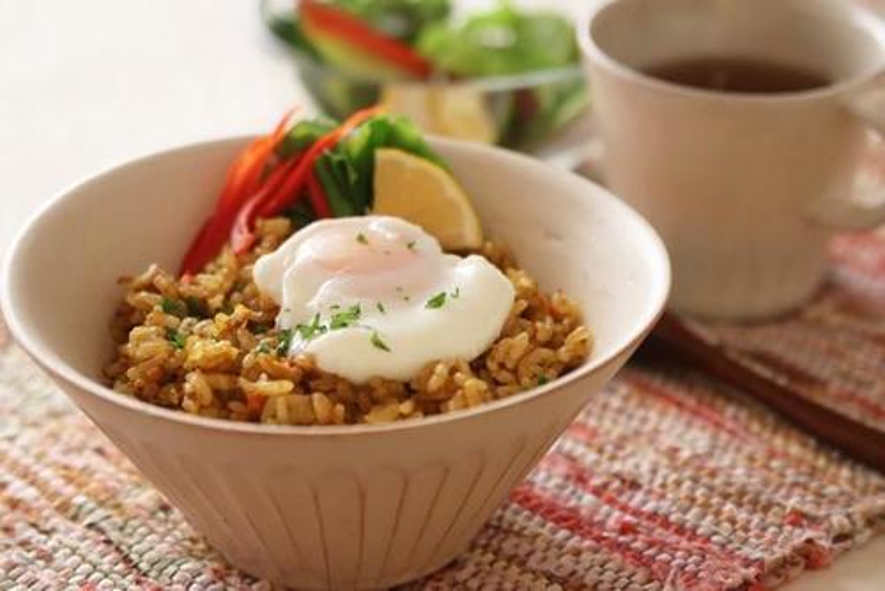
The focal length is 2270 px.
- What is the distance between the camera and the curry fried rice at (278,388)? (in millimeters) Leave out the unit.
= 608
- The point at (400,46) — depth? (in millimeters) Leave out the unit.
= 895
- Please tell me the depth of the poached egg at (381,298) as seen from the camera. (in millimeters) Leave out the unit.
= 647
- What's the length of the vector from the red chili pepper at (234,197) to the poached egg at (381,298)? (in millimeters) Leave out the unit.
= 82
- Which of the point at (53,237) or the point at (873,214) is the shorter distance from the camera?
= point at (53,237)
